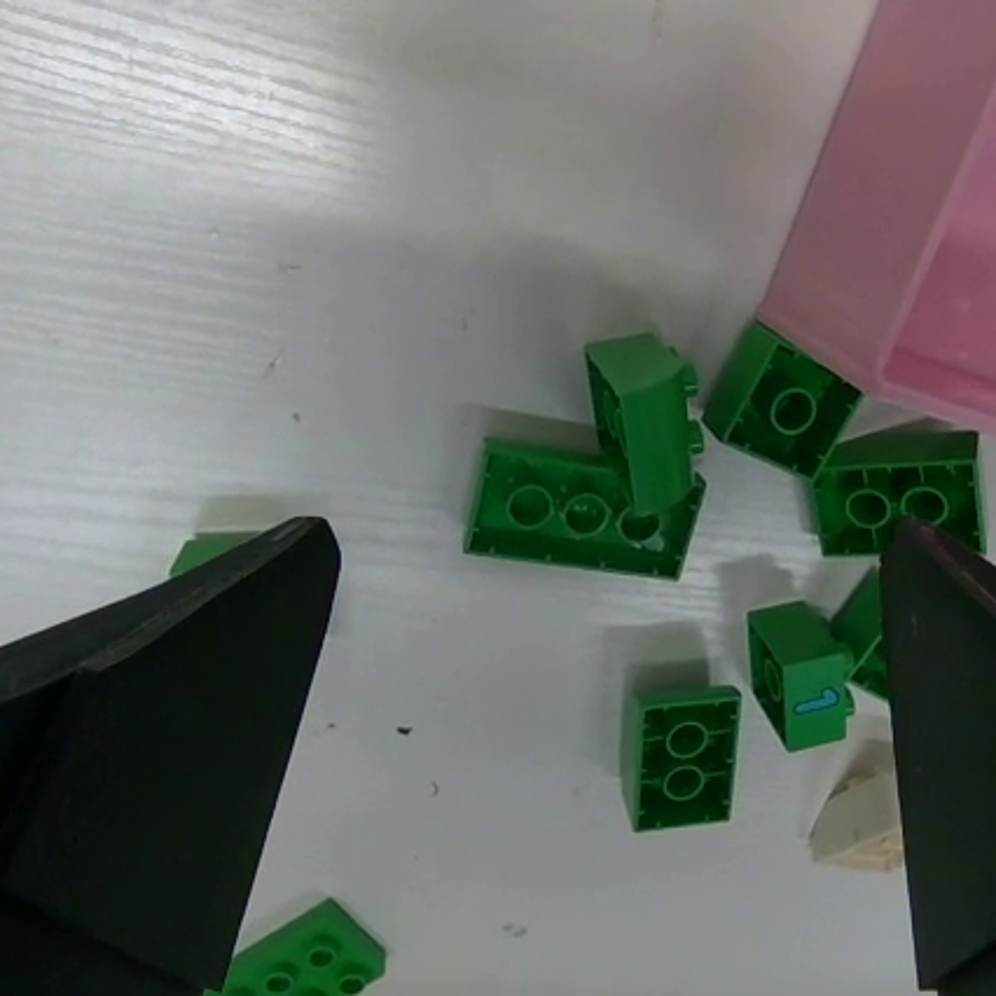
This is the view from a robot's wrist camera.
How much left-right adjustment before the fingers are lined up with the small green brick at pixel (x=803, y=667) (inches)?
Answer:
right by 2.4
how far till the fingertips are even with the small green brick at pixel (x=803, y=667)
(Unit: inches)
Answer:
1.5
